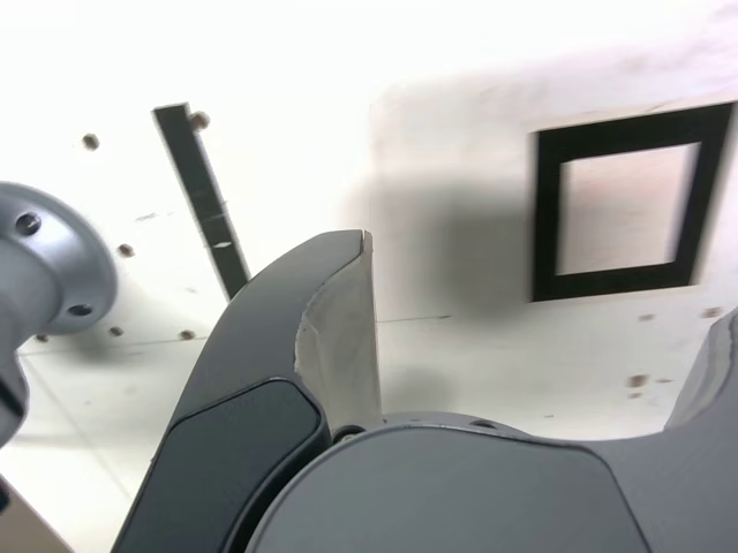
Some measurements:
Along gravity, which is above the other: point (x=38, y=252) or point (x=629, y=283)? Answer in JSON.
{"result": "point (x=38, y=252)"}

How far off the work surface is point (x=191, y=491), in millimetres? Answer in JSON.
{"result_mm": 200}

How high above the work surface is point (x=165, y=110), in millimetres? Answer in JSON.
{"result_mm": 0}

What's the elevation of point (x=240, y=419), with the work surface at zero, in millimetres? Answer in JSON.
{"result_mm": 190}

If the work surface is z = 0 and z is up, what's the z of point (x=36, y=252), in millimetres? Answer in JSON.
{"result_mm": 22}

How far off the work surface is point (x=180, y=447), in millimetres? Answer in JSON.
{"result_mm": 194}

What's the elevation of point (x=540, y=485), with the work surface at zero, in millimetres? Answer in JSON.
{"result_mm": 202}

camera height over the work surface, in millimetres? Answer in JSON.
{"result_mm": 235}

